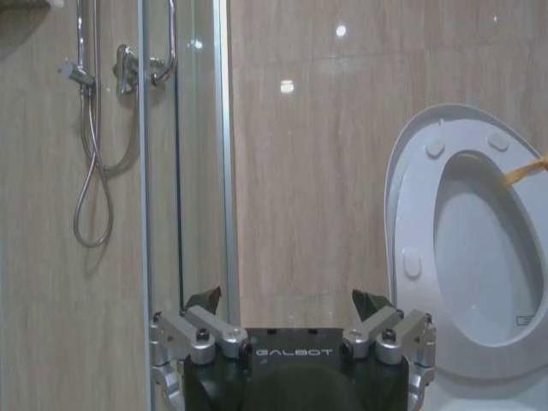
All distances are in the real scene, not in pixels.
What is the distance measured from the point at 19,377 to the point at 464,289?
1.33 meters

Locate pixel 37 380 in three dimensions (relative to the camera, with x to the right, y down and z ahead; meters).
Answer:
(-0.780, 0.430, 0.911)

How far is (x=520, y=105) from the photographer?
0.89 meters

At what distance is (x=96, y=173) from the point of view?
937mm

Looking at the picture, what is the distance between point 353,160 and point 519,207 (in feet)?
1.47

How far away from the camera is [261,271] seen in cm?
90.7

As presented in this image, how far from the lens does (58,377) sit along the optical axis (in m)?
0.91

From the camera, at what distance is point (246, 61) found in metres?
0.96

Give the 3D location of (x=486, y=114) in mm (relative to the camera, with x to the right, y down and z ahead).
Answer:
(503, -164, 647)

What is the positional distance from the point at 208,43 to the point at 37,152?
26.07 inches

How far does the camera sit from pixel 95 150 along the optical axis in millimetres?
930

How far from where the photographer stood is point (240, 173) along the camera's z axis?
36.92 inches

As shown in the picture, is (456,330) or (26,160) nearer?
(456,330)

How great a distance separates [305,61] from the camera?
0.95m

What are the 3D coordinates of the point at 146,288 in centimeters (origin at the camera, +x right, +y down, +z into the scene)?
(-21.2, 10.1, 45.9)

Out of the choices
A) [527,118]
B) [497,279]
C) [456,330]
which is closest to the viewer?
[456,330]

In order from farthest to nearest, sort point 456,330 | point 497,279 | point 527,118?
point 527,118, point 497,279, point 456,330

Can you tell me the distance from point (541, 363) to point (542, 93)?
0.73 m

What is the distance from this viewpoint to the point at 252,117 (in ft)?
3.12

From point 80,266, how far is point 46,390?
31.9 cm

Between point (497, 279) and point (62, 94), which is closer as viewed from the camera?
point (497, 279)

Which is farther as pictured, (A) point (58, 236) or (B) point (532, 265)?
(A) point (58, 236)

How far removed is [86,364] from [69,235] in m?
0.33
